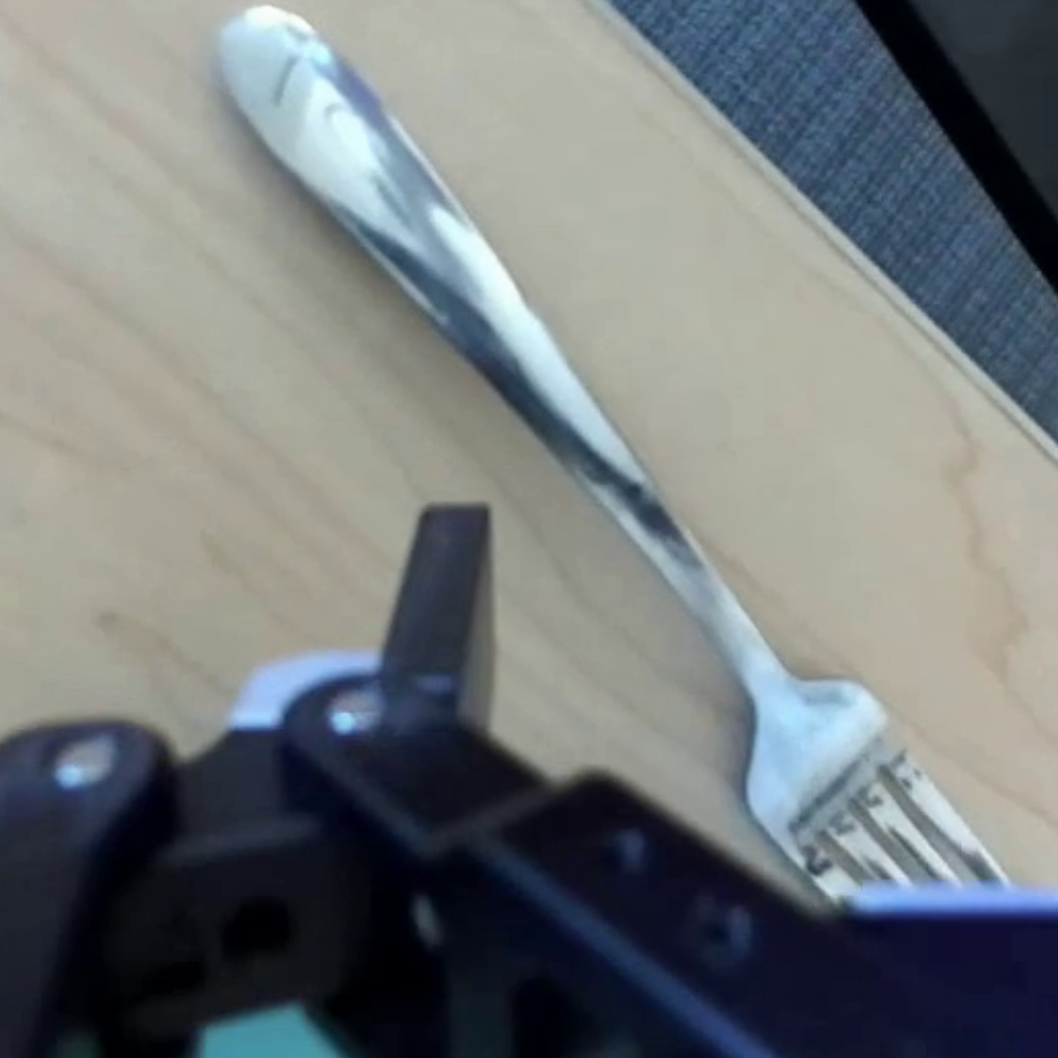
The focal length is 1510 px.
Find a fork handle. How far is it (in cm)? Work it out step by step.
Location: (313, 105)
Edges: (234, 21), (704, 554)
Size in pixels = √((704 - 234)² + (554 - 21)²) = 711 px
Physical size ≈ 9.2 cm
Distance from the camera = focal length × physical size / size in pixels = 1510 × 9.2 / 711 = 19.5 cm
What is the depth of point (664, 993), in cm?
8.0
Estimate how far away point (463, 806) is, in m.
0.099
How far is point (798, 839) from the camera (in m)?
0.214
